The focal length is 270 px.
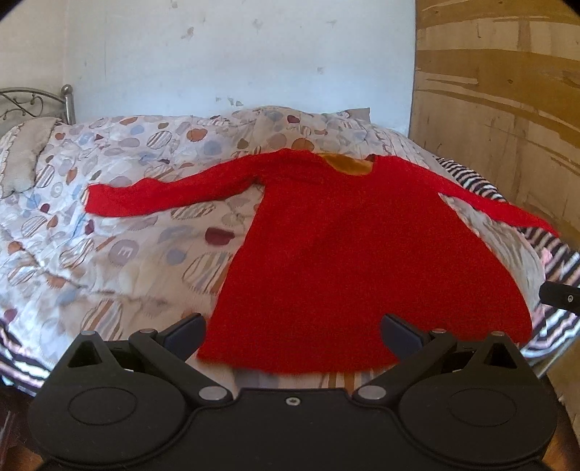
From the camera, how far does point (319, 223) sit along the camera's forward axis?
0.392 meters

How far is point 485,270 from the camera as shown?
0.991ft

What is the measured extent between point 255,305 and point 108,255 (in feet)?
0.929

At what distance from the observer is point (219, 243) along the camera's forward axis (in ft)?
1.293

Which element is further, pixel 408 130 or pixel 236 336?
pixel 408 130

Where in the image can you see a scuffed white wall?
[236,54]

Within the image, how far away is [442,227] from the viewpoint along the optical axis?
392 mm

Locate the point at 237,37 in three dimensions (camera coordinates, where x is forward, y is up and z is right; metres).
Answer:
(1.188, 1.232, -0.323)

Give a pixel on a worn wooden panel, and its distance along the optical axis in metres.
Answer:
[500, 109], 0.744 metres

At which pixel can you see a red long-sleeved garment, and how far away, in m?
[348, 254], 0.339 m

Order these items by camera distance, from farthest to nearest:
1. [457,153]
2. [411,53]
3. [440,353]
[411,53] > [457,153] > [440,353]

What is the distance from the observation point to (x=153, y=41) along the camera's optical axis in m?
1.112

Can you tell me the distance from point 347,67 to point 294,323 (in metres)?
1.619

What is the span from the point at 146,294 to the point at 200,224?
0.158 metres

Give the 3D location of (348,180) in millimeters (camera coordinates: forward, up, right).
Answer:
(546, 143, 115)

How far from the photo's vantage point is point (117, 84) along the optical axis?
4.008 feet

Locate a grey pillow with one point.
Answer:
(25, 156)

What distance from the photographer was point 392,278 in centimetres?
30.0

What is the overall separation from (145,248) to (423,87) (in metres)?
1.680

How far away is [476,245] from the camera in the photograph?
13.82 inches

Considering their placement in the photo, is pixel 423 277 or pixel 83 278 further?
pixel 83 278
